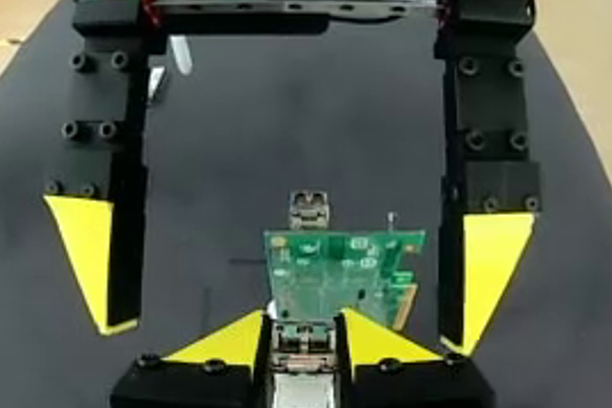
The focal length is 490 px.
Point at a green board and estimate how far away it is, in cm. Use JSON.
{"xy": [323, 272], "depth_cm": 20.7}
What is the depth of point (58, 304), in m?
0.309
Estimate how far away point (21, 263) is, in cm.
33.2
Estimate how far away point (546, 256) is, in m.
0.339
